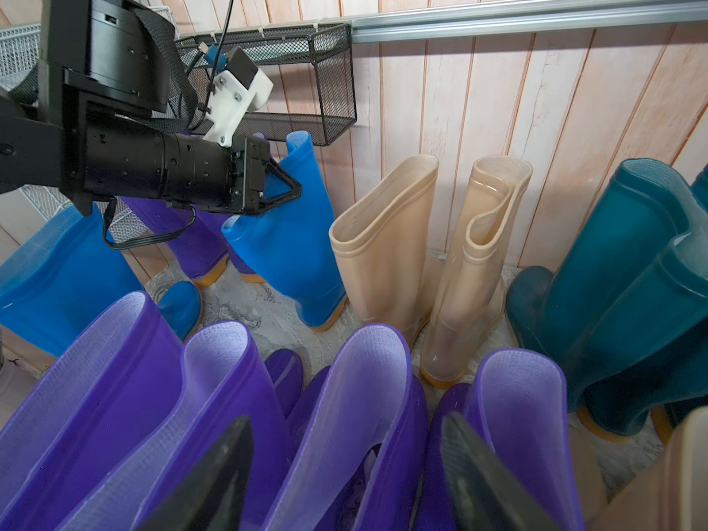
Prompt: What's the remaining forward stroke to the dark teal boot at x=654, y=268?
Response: 138 millimeters.

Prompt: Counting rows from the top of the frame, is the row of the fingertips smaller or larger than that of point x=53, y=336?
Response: Larger.

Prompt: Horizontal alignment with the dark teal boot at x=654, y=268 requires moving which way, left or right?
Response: Right.

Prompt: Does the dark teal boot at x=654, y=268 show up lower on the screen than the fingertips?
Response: No.

